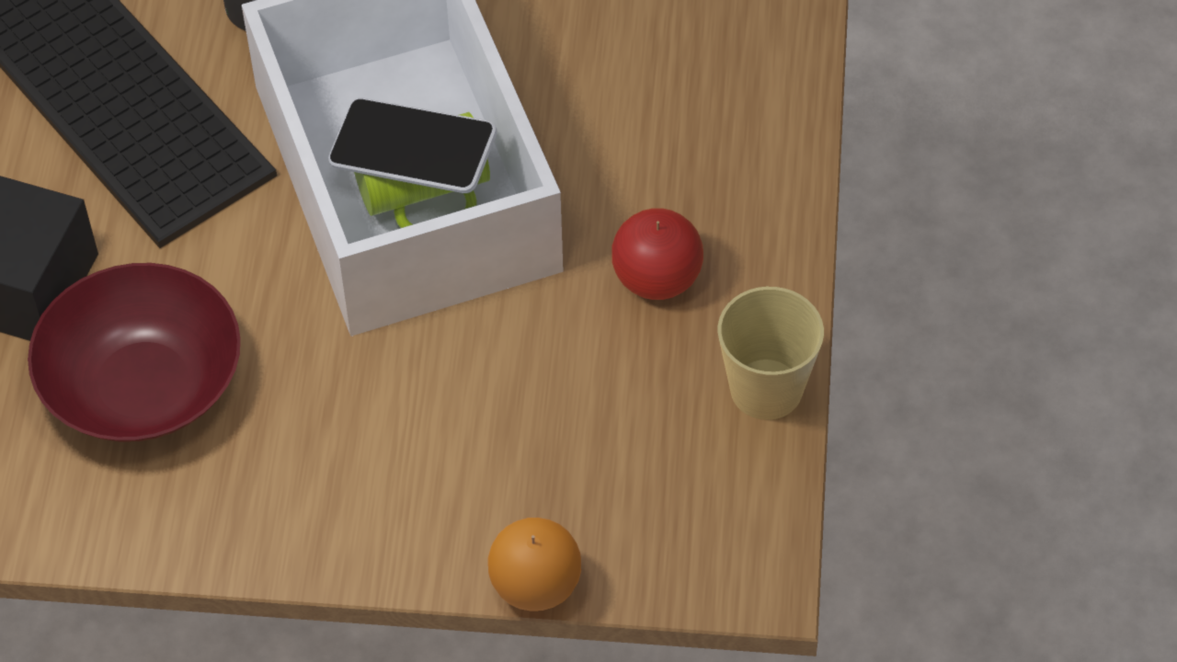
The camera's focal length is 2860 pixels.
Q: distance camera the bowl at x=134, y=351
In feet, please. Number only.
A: 8.3
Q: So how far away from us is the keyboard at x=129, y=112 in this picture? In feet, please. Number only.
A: 8.7
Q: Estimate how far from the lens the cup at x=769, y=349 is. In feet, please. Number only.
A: 8.2
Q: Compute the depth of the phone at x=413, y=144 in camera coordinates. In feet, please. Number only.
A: 8.3
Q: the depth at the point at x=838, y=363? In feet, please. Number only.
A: 11.5
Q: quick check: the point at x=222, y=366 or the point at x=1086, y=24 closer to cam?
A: point at x=222, y=366
